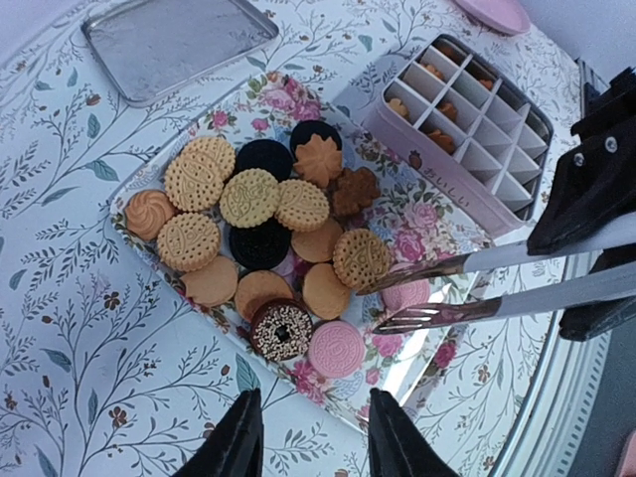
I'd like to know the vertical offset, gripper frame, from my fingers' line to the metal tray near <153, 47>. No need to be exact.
up by 14 centimetres

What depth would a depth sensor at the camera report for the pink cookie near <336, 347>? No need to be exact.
24 centimetres

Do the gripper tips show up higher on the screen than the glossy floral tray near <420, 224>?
no

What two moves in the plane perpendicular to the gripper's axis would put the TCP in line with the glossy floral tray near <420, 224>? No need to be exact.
right by 10 centimetres; down by 3 centimetres

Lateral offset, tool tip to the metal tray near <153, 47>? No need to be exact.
left by 18 centimetres

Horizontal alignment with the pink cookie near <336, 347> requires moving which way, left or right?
right

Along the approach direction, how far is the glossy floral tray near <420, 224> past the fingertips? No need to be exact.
21 centimetres

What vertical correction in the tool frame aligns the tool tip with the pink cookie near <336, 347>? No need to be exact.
down by 9 centimetres

